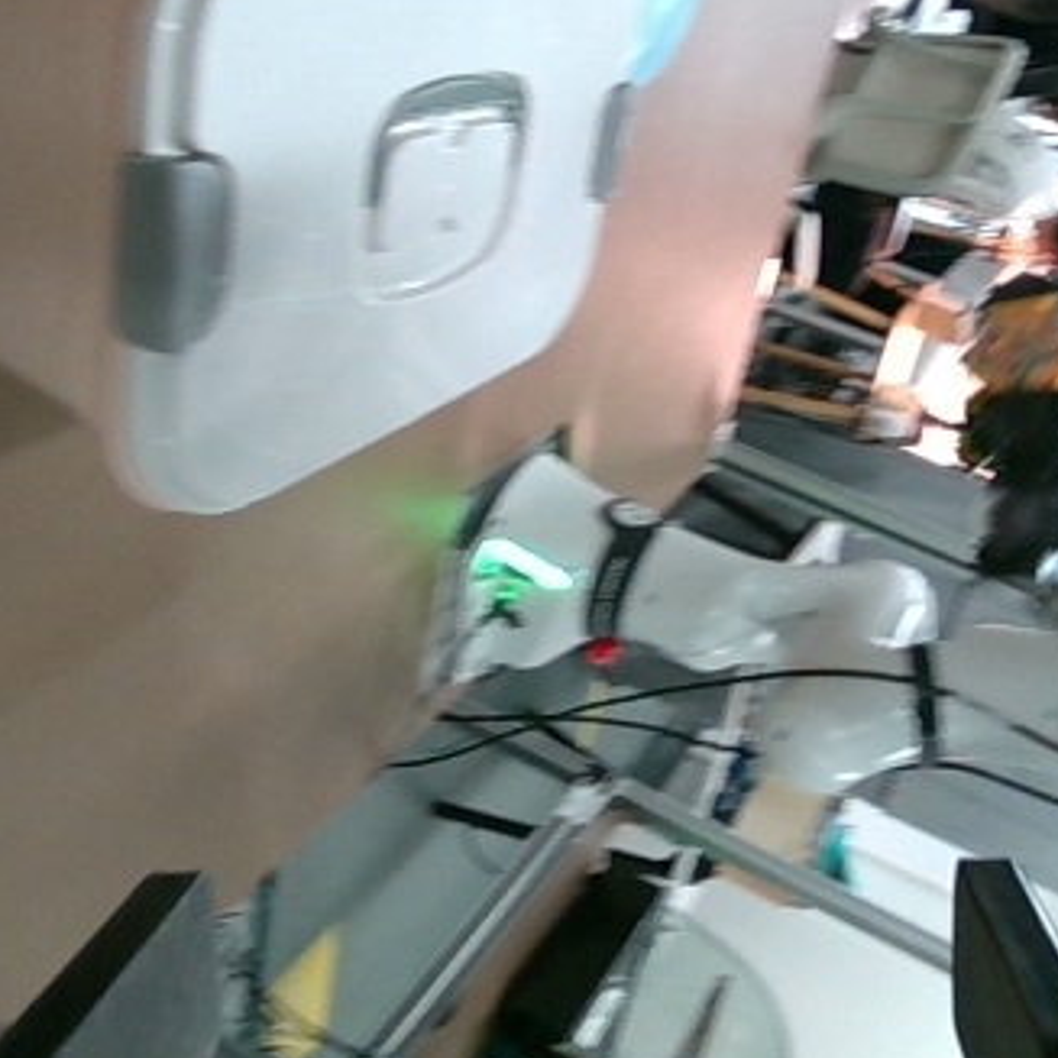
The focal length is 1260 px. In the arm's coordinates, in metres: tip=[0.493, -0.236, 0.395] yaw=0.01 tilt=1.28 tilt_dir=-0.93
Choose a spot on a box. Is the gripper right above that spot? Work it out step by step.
Box: pixel (292, 17)
Going straight down, the gripper lands: left of the image
Gap right in the image ~ 0.217 m
Gap up in the image ~ -0.094 m
Image right, in the arm's axes = (cos(yaw), sin(yaw)) = (cos(0.01), sin(0.01)) = (1.000, 0.010)
Image up, in the arm's axes = (-sin(yaw), cos(yaw)) = (-0.010, 1.000)
Move = gap right * image right + gap up * image up = 0.217 * (1.000, 0.010) + (-0.094) * (-0.010, 1.000) = (0.218, -0.092) m
Goal = tip + move = (0.493, -0.236) + (0.218, -0.092) = (0.711, -0.328) m
Distance to move = sqrt(0.218**2 + (-0.092)**2) = 0.237 m
Lined up (within 0.02 m)? 0.237 >= 0.02, so no
